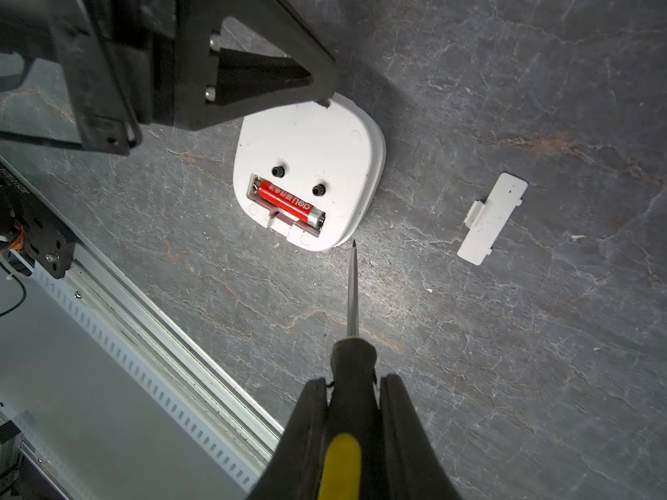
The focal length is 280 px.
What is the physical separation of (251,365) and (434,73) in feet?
0.960

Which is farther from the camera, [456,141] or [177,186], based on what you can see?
[177,186]

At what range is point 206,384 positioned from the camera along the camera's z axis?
0.340 metres

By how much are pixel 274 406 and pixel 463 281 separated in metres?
0.233

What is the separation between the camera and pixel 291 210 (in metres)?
0.196

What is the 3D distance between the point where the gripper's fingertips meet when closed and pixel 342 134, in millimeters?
131

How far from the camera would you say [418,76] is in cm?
17.2

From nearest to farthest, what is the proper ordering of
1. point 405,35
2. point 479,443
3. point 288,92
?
point 288,92, point 405,35, point 479,443

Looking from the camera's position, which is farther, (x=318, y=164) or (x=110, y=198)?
(x=110, y=198)

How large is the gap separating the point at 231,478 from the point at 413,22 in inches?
19.04

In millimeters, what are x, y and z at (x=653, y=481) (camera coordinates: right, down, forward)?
(230, 155, 190)

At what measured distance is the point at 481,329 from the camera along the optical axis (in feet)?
0.668

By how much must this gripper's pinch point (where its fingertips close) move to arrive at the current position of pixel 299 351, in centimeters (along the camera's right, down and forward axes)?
(-3.9, 4.2, 17.6)

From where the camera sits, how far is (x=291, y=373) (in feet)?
0.932

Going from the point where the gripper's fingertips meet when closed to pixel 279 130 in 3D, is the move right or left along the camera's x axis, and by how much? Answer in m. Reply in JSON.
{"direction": "left", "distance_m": 0.040}

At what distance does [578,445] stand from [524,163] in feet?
0.661

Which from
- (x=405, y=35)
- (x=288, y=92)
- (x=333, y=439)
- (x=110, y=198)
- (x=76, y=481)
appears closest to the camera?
(x=333, y=439)

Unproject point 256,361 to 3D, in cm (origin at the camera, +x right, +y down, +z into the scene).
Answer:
(-7.8, 10.6, 29.7)

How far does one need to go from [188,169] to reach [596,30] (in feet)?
0.979

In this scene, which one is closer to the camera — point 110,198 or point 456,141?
point 456,141

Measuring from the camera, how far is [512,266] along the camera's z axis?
183 mm

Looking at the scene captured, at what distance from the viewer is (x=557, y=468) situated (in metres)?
0.213

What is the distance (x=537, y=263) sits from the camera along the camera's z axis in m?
0.178

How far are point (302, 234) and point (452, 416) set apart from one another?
0.190m

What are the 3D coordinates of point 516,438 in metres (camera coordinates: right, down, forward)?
(0.147, 0.140, 0.218)

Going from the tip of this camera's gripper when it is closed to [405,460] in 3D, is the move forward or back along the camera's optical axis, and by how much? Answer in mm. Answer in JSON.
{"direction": "back", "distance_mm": 44}

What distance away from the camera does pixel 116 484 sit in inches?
19.65
